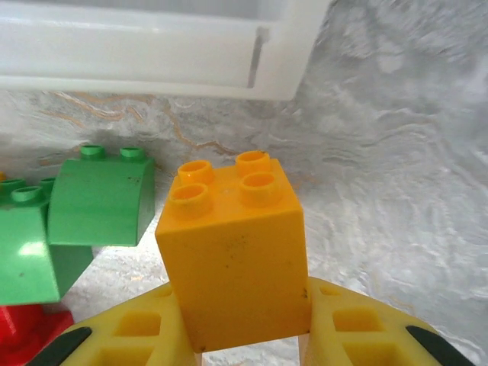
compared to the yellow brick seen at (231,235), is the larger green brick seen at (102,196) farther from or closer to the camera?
Farther
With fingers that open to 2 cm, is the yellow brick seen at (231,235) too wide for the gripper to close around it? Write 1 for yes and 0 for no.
1
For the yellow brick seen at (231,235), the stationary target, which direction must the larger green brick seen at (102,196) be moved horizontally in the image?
Right
